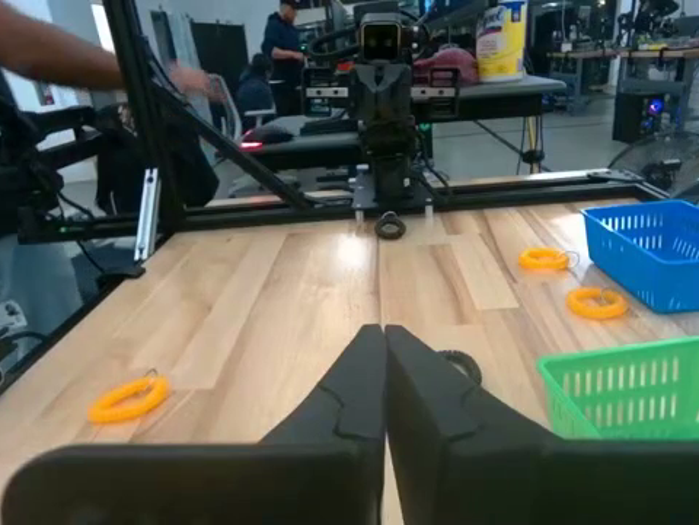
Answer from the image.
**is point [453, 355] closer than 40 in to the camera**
yep

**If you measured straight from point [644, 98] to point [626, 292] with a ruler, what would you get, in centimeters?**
536.5 cm

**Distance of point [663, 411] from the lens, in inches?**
11.9 in

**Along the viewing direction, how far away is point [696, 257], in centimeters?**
49.4 cm

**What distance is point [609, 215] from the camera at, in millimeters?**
527 mm

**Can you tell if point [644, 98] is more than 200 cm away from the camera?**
yep

